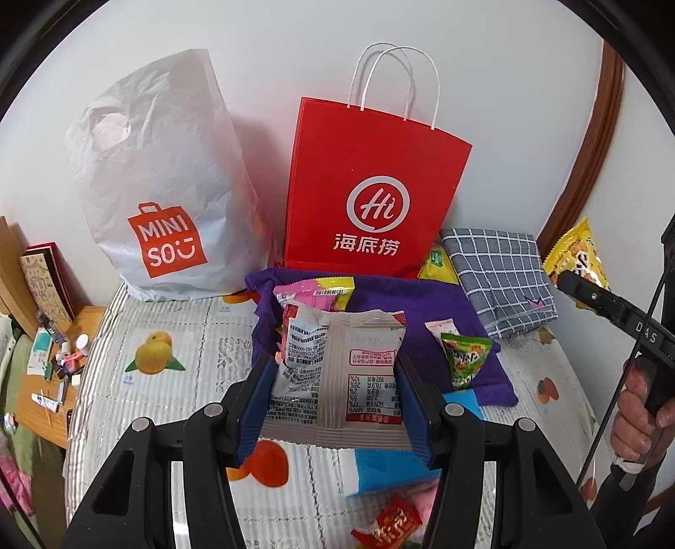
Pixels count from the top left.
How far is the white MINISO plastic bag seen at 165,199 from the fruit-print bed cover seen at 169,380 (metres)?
~0.205 metres
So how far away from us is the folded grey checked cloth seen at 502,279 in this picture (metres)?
~0.462 metres
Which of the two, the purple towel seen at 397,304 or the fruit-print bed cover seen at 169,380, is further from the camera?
The purple towel
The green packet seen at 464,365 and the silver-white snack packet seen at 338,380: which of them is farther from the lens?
The green packet
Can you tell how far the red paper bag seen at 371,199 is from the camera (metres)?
~0.310 metres
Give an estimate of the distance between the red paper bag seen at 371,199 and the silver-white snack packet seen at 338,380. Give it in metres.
~0.267 metres
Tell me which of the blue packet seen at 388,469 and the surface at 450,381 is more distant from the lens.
The surface at 450,381
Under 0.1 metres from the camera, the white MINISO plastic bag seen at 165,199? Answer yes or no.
No
